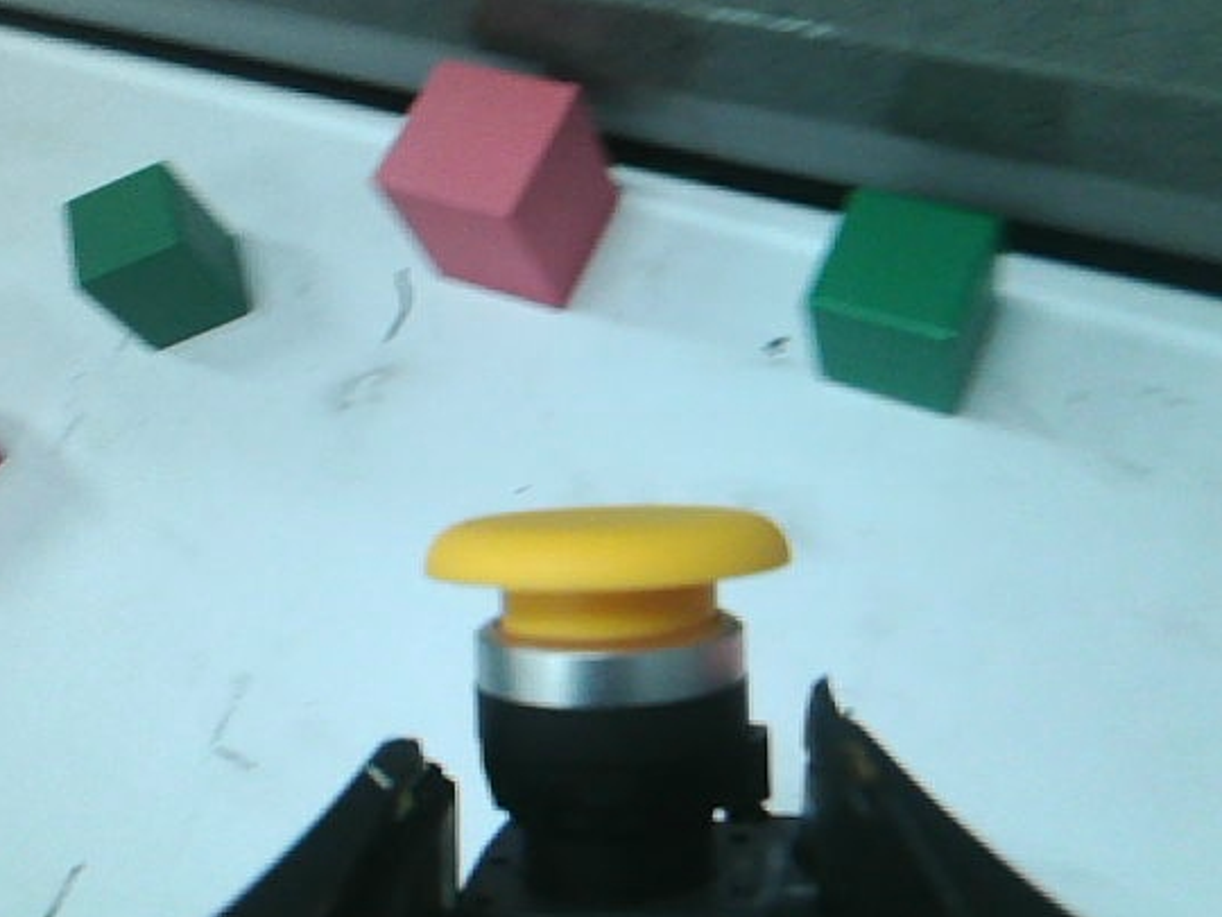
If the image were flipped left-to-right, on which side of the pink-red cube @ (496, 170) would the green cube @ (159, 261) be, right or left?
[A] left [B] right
[B] right
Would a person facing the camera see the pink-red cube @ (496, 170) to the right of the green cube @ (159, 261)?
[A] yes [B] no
[B] no
